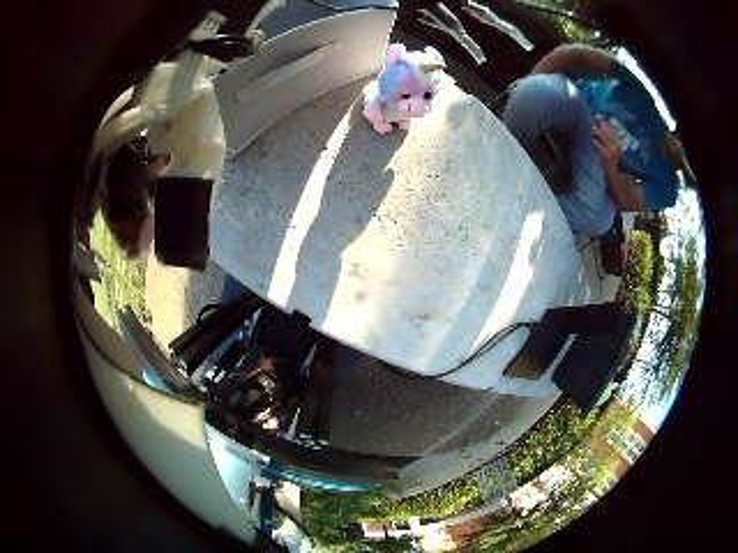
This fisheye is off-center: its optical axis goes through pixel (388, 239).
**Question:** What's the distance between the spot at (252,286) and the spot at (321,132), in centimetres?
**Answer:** About 29.4 cm.

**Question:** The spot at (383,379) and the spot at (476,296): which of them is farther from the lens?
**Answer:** The spot at (383,379).

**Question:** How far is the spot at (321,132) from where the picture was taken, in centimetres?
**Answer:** About 23.7 cm.

